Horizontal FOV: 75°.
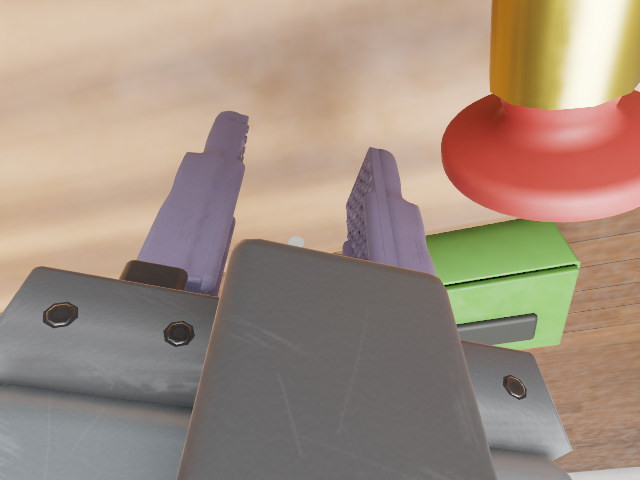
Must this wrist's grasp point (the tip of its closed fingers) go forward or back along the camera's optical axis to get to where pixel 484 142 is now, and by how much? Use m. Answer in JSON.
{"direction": "back", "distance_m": 0.056}

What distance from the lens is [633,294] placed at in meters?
1.49

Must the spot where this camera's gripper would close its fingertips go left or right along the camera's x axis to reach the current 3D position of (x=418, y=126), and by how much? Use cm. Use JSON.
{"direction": "right", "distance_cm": 5.0}

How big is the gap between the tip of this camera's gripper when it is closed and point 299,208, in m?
0.06

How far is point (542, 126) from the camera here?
0.09 metres

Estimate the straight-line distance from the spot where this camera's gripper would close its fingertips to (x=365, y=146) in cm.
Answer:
4.4

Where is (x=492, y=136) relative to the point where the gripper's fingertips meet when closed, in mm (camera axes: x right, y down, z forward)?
(48, 4, -56)

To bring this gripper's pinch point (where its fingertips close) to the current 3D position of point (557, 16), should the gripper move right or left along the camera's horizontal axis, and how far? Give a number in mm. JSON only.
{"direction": "right", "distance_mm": 48}

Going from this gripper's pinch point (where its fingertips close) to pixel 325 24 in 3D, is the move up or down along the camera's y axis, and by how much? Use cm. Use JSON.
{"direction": "up", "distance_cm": 5.0}

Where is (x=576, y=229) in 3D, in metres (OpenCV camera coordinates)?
(0.784, -0.032, 1.276)

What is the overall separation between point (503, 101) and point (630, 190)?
0.03m

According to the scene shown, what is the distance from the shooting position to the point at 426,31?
155mm

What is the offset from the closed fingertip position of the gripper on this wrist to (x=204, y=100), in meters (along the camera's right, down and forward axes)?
(-0.041, -0.029, 0.017)

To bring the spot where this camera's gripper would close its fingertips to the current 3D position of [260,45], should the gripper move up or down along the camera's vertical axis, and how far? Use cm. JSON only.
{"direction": "up", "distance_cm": 4.5}

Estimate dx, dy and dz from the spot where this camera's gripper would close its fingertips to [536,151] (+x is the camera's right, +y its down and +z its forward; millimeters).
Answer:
(54, 9, -64)

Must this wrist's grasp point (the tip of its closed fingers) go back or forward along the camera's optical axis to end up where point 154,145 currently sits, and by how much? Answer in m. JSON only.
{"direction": "forward", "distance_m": 0.031}

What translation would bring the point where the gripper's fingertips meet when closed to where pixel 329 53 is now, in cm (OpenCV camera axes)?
(1.0, -4.3, 0.5)

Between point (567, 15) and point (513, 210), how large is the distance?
0.04 meters

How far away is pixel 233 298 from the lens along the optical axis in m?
0.05

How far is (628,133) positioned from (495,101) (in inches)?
1.30
